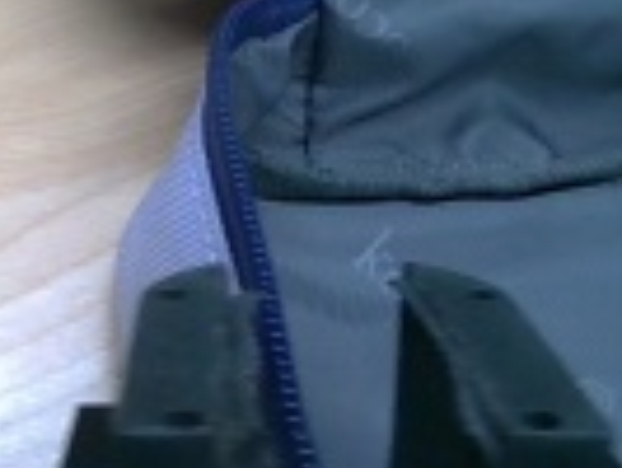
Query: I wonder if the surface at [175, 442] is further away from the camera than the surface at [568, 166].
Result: Nope.
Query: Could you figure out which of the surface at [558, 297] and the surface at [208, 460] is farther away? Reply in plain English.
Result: Of the surface at [558, 297] and the surface at [208, 460], the one sitting further away is the surface at [558, 297].
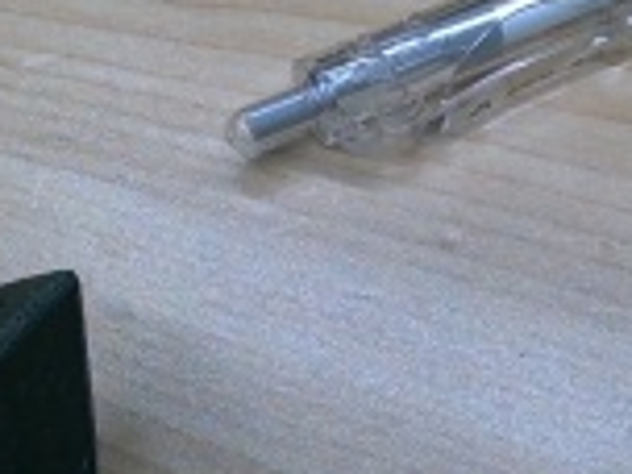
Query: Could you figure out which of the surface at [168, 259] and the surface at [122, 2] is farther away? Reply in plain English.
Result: Of the surface at [168, 259] and the surface at [122, 2], the one sitting further away is the surface at [122, 2].
